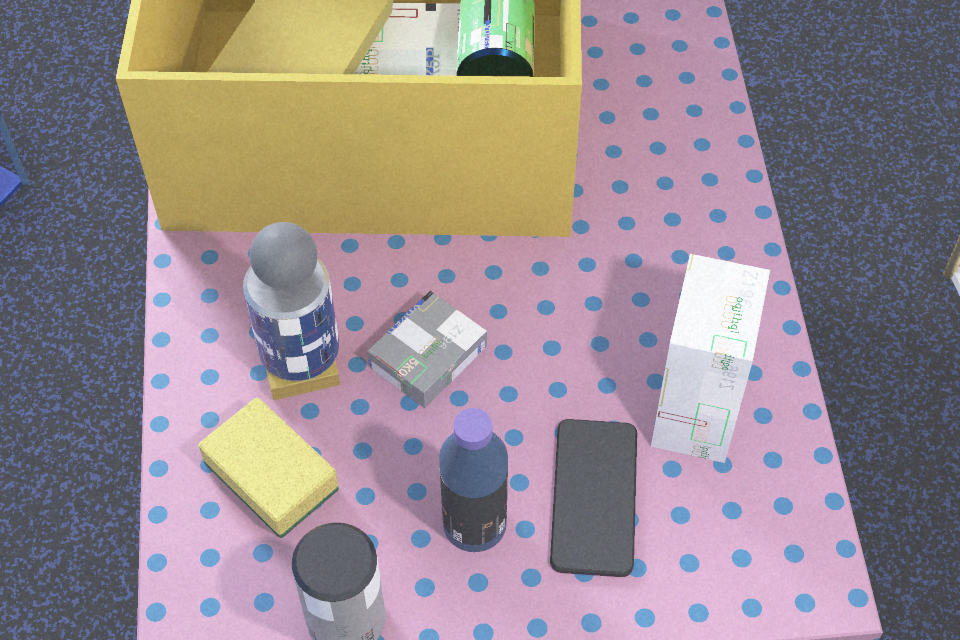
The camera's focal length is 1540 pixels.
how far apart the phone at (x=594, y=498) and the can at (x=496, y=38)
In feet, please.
1.5 ft
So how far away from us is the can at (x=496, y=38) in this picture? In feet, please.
4.8 ft
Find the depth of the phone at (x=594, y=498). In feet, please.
4.4 ft
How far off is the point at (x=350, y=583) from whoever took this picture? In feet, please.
3.9 ft
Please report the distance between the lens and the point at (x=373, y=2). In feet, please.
5.0 ft
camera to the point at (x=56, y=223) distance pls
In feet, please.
8.7 ft
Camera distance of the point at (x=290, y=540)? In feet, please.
4.4 ft
